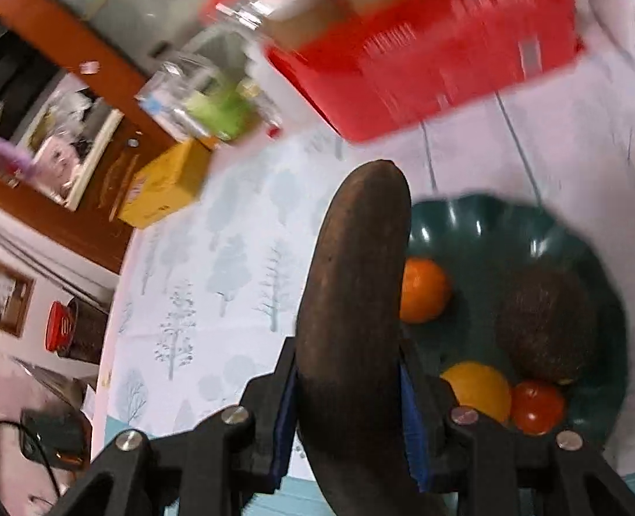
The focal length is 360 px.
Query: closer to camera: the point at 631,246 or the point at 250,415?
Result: the point at 250,415
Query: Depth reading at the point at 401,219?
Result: about 0.120 m
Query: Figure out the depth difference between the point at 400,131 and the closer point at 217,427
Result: about 0.270 m
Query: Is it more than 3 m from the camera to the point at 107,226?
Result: no
